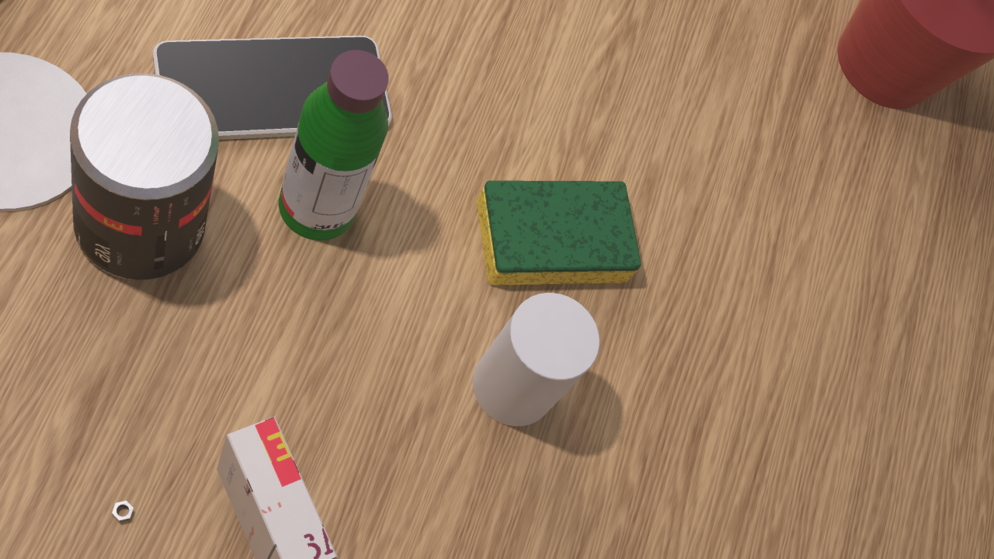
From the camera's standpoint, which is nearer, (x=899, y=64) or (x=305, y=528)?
(x=305, y=528)

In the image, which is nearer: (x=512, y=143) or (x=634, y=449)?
(x=634, y=449)

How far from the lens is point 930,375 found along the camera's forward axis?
0.876 m

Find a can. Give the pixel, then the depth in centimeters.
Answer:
[141, 174], 66.2 centimeters

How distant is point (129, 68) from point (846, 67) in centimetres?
50.3

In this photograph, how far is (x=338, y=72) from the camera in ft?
2.205

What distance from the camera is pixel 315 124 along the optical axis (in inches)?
27.47

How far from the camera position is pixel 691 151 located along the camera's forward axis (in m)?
0.898

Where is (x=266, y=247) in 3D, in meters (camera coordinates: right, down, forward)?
(-0.137, -0.019, 0.785)

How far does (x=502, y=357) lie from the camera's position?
729 millimetres

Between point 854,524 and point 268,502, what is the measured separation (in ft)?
1.224

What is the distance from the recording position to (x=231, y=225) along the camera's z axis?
0.785m

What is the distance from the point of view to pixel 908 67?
0.907 metres

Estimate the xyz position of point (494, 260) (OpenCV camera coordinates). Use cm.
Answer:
(-0.2, -1.2, 80.2)

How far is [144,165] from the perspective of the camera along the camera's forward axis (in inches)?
26.17

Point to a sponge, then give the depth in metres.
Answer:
(557,232), 0.813 metres

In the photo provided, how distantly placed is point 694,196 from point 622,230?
83 millimetres

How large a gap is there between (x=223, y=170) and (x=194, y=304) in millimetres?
90

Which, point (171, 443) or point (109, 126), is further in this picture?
point (171, 443)
